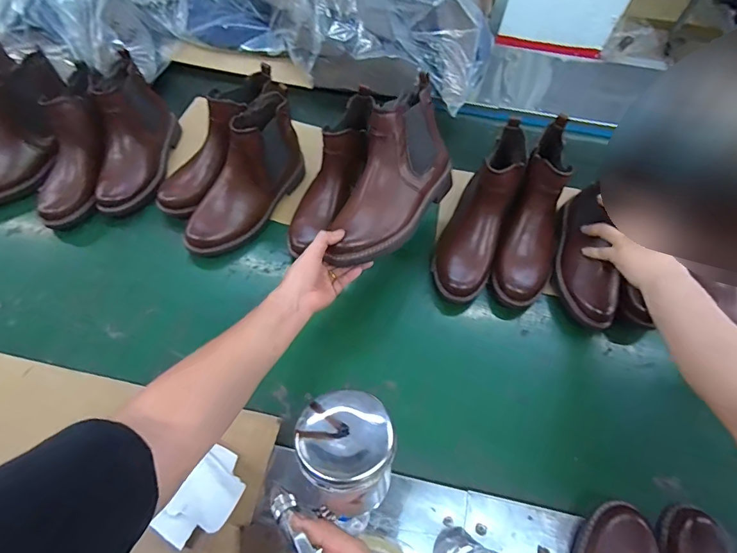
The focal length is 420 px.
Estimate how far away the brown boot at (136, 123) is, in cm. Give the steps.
Opposite edges: (123, 49), (128, 214)
Real size ≈ 29.4 cm
Size in pixels = sqrt((128 - 123)^2 + (214 - 49)^2) = 165 px
Distance = focal length * real size / size in pixels = 420 * 29.4 / 165 = 74.8 cm
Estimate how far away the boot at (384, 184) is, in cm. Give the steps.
Opposite edges: (421, 72), (349, 267)
Real size ≈ 30.8 cm
Size in pixels = sqrt((421 - 349)^2 + (267 - 72)^2) = 208 px
Distance = focal length * real size / size in pixels = 420 * 30.8 / 208 = 62.2 cm
